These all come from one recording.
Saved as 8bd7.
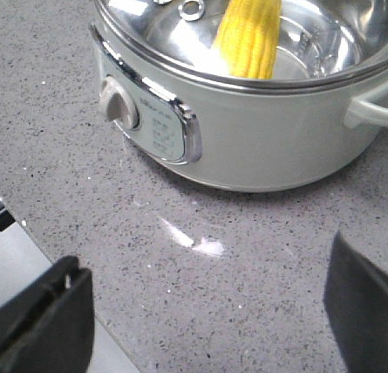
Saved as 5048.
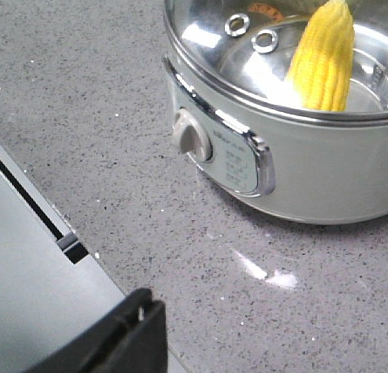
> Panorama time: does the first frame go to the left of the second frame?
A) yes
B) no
B)
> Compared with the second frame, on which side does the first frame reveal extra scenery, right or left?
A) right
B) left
A)
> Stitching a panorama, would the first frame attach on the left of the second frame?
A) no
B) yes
A)
